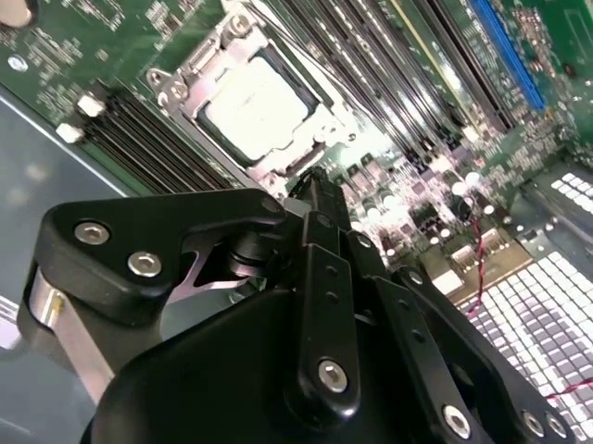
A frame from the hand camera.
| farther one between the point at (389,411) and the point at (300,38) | The point at (300,38) |
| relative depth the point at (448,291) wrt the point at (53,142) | 3.2 centimeters |
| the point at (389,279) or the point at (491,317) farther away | The point at (491,317) |
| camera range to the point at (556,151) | 21.7 centimeters |
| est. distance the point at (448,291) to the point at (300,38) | 17.4 centimeters |
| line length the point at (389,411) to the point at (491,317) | 16.6 centimeters |
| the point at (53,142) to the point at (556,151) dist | 29.1 centimeters |
